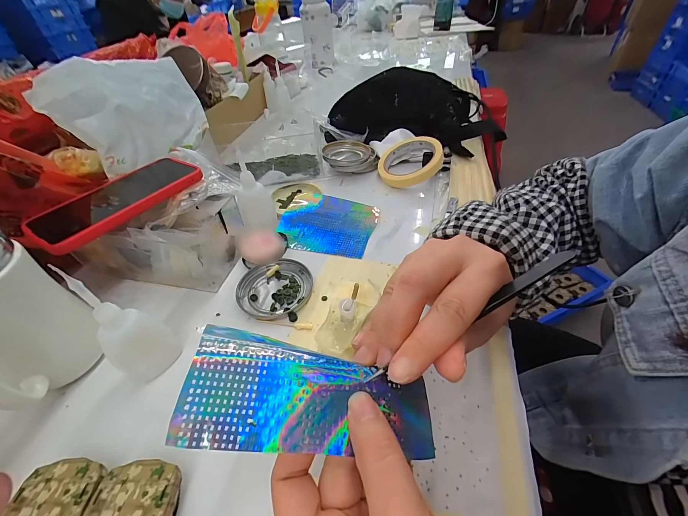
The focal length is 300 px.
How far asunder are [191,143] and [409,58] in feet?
3.508

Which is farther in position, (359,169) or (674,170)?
(359,169)

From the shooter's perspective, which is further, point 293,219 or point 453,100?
point 453,100

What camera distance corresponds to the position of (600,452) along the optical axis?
0.241 m

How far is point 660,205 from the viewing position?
22.7 cm

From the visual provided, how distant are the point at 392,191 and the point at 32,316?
1.340 feet

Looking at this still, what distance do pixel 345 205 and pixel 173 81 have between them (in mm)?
320

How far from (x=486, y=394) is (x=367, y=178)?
0.355m

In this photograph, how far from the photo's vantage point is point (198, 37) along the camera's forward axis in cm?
75.2

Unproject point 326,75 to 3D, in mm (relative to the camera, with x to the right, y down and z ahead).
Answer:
(-59, -619, 1013)

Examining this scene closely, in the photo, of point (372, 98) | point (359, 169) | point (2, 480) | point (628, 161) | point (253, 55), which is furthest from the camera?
point (253, 55)

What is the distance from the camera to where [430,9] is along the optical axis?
1.890 meters

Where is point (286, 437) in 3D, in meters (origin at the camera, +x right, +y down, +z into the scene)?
(-0.027, 0.083, 0.138)

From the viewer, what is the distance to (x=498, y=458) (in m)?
0.205

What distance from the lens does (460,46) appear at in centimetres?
111.5

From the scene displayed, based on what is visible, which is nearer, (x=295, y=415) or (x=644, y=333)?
(x=295, y=415)

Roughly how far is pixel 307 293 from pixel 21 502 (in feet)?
0.788

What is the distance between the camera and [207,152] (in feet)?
1.634

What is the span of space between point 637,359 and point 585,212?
0.480 ft

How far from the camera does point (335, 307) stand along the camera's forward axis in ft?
0.868

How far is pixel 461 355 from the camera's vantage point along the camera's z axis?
0.142 meters

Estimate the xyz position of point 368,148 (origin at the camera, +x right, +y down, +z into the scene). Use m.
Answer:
(0.041, -0.183, 0.501)

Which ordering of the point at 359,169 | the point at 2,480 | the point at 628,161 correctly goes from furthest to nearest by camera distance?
the point at 359,169
the point at 628,161
the point at 2,480
